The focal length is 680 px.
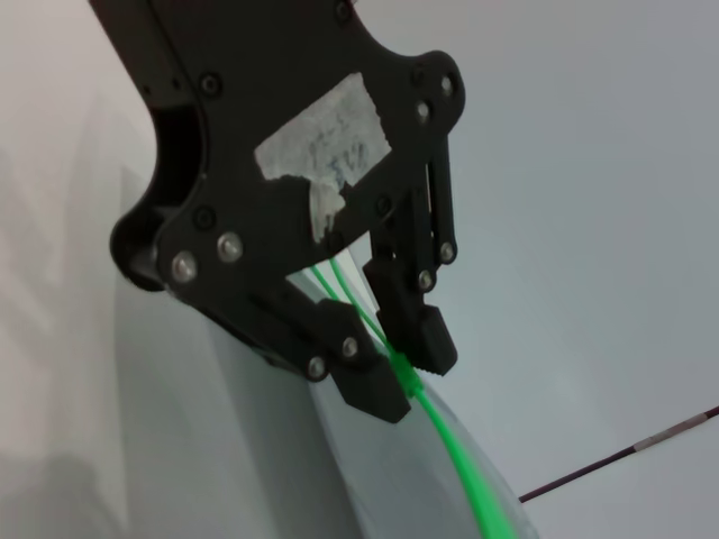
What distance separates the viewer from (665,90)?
17.22 inches

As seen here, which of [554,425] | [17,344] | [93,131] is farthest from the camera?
[554,425]

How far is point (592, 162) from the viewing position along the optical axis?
1.505 ft

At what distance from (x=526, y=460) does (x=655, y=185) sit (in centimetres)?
19.9

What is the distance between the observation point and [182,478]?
28.7 centimetres

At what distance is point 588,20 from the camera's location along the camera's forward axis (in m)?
0.47

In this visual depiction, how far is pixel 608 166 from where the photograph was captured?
453mm

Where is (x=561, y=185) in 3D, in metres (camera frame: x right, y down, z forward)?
(0.133, -0.059, 0.469)

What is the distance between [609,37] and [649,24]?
0.03 meters

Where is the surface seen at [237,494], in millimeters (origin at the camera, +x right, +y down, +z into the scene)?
(-58, 100, 306)

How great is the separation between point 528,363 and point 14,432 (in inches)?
12.89

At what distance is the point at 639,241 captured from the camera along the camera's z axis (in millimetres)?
436

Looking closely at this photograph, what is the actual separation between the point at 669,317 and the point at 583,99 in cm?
15.7

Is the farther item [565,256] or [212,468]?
[565,256]

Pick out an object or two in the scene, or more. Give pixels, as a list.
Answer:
- zipper (461, 449)

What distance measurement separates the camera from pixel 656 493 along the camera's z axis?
415 millimetres

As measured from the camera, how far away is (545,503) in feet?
1.49

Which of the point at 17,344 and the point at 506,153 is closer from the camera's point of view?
the point at 17,344
